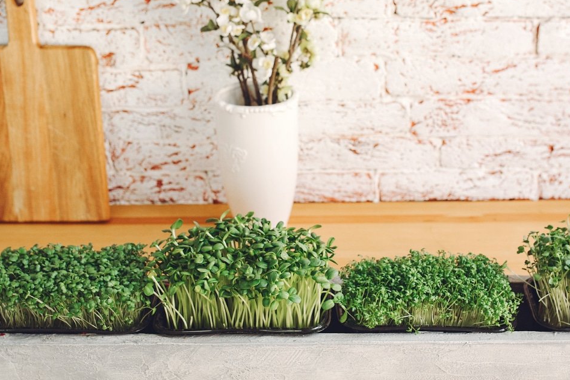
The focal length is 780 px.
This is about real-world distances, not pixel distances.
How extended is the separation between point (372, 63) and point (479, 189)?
37cm

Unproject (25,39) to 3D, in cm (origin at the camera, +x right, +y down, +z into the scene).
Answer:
(-53, -31, 161)

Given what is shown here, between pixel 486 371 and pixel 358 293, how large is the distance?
0.20 meters

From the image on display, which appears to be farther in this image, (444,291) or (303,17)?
(303,17)

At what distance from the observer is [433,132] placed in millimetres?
1653

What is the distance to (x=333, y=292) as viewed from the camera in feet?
3.64

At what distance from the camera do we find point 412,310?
42.9 inches

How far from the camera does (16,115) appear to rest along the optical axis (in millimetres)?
1653

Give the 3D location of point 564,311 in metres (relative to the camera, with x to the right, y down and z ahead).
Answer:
(0.40, 0.17, 1.09)

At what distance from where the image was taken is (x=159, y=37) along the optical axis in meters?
1.62

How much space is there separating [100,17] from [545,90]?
0.94 meters

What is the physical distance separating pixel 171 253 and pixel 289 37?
2.04 feet

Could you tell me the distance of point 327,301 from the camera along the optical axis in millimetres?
1078

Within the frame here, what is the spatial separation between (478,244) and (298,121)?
46 cm

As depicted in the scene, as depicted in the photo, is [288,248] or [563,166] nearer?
[288,248]

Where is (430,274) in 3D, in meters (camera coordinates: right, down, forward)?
(0.21, 0.12, 1.10)

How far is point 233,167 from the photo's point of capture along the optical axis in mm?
1500

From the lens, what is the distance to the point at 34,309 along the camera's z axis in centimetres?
111

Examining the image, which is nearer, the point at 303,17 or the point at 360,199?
the point at 303,17

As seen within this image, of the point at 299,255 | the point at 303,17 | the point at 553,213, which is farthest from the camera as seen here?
the point at 553,213

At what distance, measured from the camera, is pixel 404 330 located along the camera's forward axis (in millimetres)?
1081

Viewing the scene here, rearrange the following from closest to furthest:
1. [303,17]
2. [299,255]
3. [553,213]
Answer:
1. [299,255]
2. [303,17]
3. [553,213]

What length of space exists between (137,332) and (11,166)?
73 centimetres
